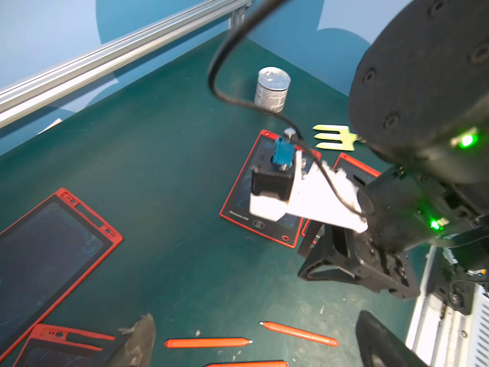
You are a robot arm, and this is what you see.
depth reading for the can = 45.1 centimeters
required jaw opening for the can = 6.8 centimeters
